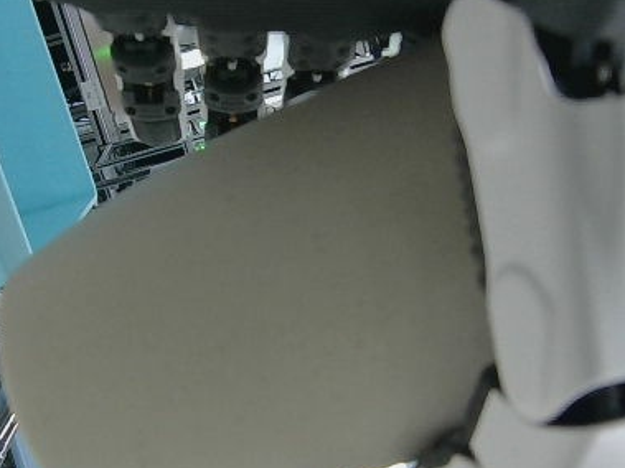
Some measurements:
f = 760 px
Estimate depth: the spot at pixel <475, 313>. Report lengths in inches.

4.1 in

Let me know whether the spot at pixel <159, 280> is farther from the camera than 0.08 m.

yes

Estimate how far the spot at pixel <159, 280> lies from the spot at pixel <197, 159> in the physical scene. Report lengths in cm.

2.1 cm

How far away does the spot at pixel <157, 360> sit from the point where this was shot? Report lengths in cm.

11.2 cm

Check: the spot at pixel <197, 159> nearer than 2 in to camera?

no

